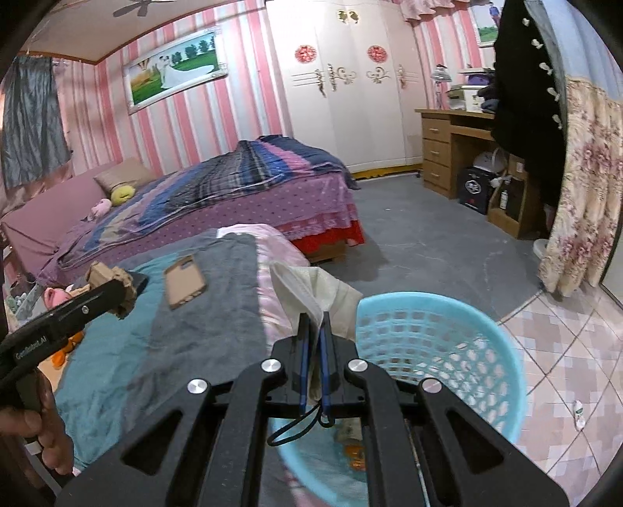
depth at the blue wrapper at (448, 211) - No blue wrapper in view
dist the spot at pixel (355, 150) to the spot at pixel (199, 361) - 238.8 cm
